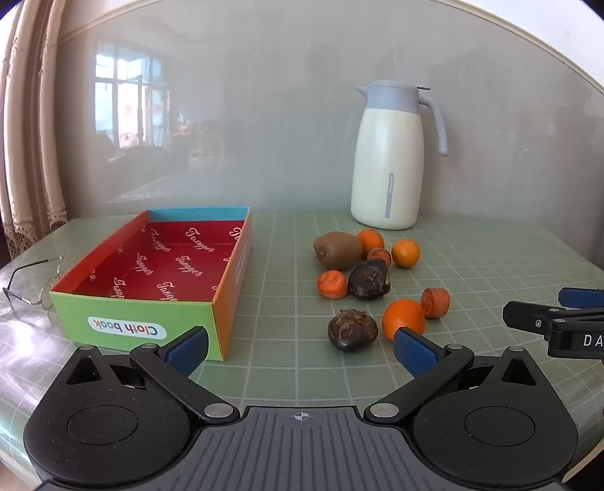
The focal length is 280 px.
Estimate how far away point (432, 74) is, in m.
0.469
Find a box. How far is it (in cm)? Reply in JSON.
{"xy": [168, 273], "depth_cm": 32.9}
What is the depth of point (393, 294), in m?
0.308
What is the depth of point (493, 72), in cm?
44.4
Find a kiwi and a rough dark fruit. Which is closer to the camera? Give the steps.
Kiwi: at (338, 251), depth ≈ 33.4 cm
Rough dark fruit: at (353, 329), depth ≈ 22.1 cm
Compare the depths: 22.1 < 33.4
Closer to the camera: rough dark fruit
